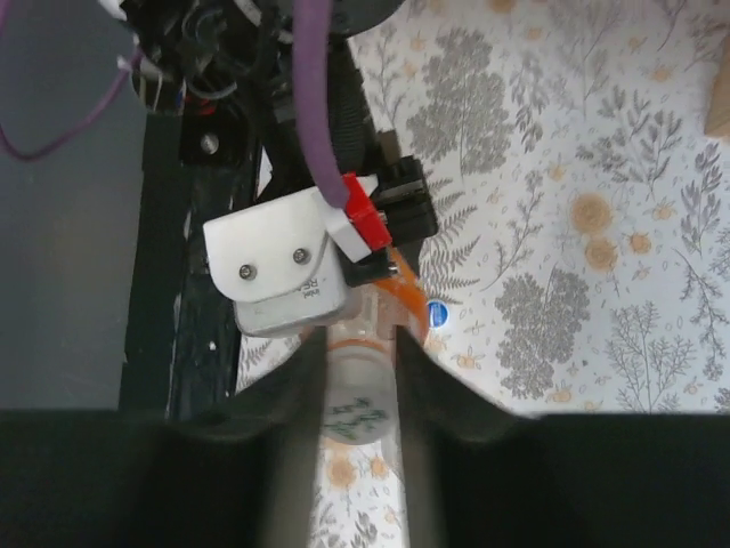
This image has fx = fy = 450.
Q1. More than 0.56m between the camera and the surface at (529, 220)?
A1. no

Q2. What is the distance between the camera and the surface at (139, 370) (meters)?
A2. 0.465m

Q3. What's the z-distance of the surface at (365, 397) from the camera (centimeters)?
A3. 14.5cm

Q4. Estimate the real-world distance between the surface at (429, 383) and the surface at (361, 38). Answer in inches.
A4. 18.0in

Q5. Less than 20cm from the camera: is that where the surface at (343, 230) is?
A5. yes

